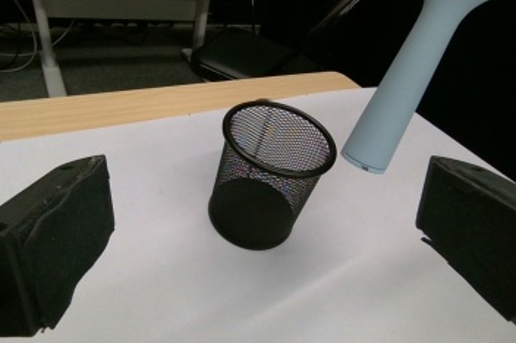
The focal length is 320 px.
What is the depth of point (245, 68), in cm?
101.7
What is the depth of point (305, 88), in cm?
57.4
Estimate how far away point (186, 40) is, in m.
2.066
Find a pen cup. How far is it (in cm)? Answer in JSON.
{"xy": [277, 156], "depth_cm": 30.1}
